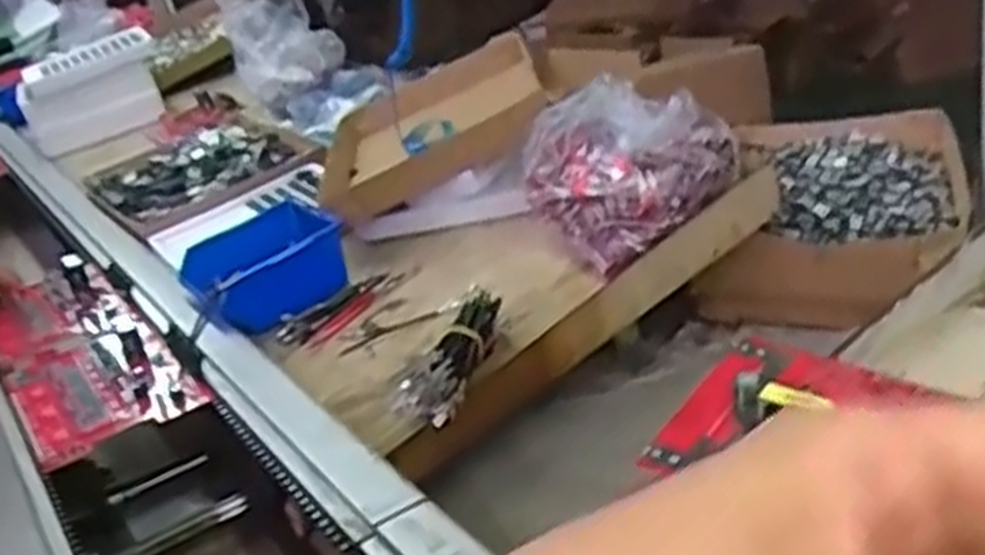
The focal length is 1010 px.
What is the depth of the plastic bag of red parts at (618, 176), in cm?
82.2
